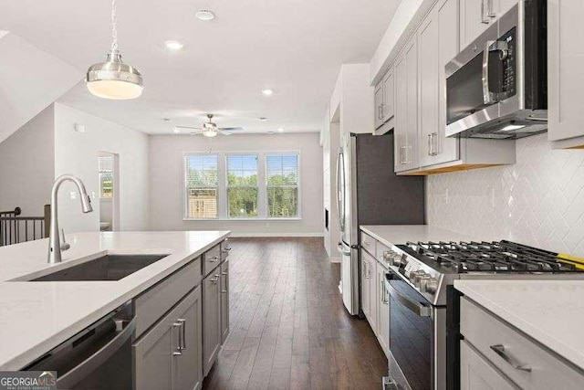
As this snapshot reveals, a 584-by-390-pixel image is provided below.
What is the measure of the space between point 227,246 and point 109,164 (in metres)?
7.85

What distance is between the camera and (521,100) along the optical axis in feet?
4.93

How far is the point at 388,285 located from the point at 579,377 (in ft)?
4.82

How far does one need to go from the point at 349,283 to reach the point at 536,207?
81.5 inches

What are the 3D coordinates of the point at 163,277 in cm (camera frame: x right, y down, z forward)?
(-53, 34, 167)

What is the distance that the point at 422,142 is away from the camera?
282 cm

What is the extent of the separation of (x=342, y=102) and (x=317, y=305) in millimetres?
2335

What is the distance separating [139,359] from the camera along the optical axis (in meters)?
1.40

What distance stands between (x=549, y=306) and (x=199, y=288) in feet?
5.53

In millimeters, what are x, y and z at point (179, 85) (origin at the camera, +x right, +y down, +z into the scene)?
(-1612, -1566, 5805)

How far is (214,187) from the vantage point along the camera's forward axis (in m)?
10.8

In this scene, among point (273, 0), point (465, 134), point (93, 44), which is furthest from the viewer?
point (93, 44)

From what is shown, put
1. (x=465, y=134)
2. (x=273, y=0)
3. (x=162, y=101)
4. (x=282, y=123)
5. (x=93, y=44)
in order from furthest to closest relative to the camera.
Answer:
(x=282, y=123), (x=162, y=101), (x=93, y=44), (x=273, y=0), (x=465, y=134)

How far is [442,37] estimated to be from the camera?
245cm

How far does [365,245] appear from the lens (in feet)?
11.6

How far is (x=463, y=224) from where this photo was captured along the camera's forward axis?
116 inches

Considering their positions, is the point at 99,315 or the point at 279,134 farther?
the point at 279,134

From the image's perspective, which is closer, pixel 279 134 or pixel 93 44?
pixel 93 44

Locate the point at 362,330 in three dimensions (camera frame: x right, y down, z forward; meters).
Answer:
(0.62, 1.18, 3.55)

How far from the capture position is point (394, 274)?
2.24m

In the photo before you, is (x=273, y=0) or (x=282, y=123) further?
(x=282, y=123)

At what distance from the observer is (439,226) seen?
3.42 m

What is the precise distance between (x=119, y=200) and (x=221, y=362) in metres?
7.33
